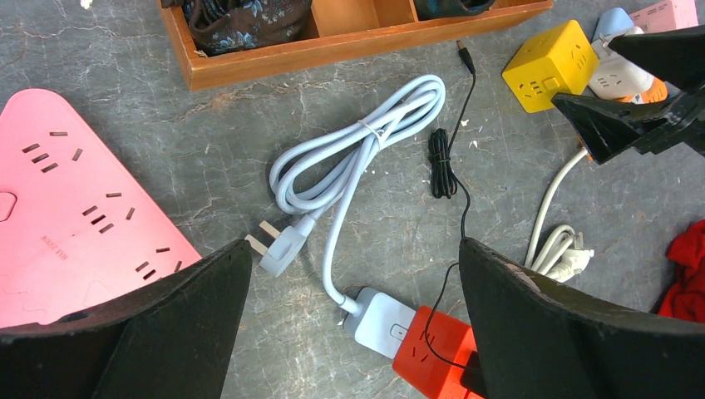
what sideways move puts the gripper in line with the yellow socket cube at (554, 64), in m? 0.188 right
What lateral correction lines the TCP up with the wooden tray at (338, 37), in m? 0.011 left
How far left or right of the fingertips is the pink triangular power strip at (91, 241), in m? 0.145 left
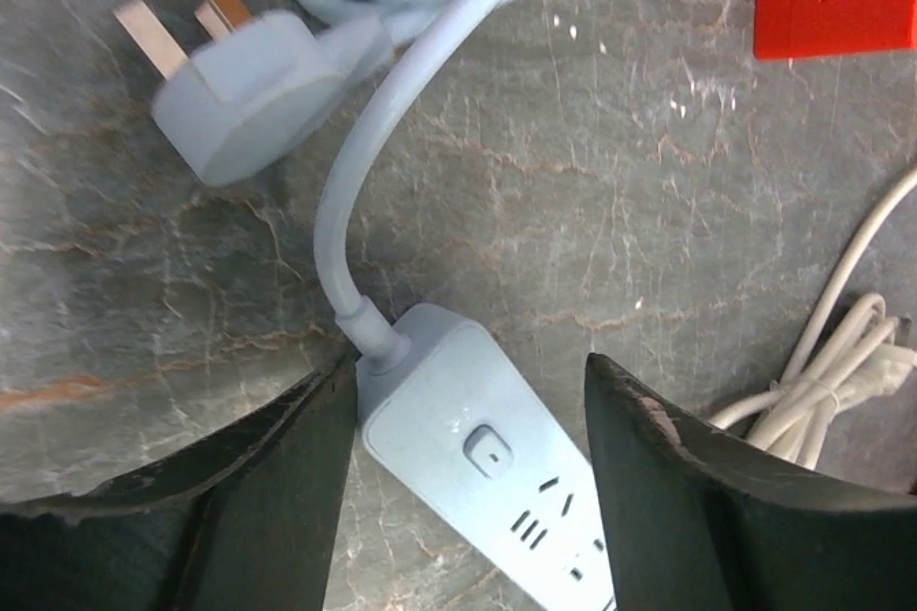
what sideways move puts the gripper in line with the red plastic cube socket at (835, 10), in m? 0.129 right
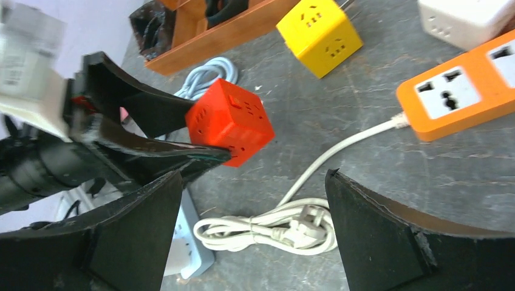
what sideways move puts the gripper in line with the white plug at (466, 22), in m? 0.153 right
